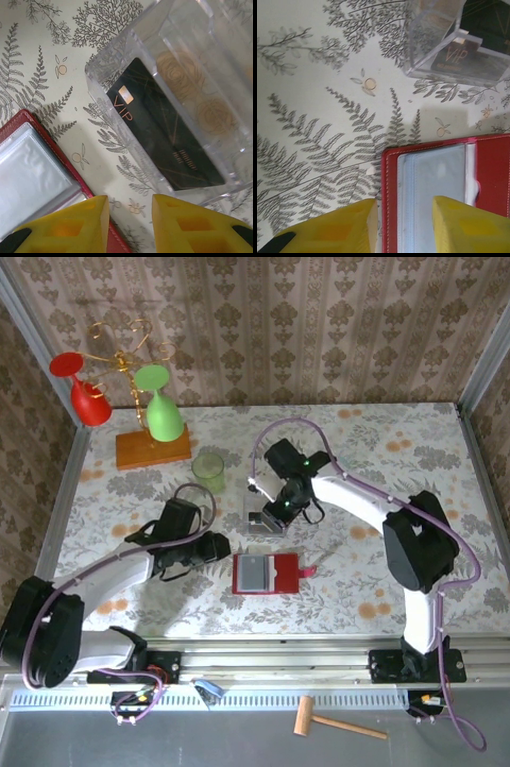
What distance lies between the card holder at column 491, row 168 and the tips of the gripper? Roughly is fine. That's about 15cm.
